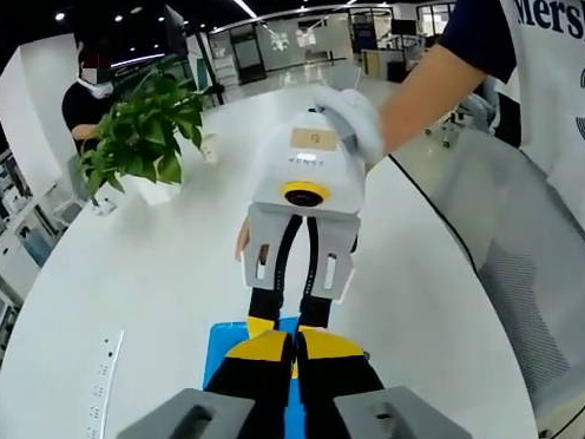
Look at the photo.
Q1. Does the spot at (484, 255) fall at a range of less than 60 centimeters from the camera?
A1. Yes.

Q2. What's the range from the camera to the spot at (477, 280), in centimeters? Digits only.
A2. 27.7

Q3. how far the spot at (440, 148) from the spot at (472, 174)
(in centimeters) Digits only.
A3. 214.0

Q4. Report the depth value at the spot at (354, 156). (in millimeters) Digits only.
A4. 148

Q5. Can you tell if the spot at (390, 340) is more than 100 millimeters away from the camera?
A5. Yes.

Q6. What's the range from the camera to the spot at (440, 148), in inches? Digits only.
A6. 80.4

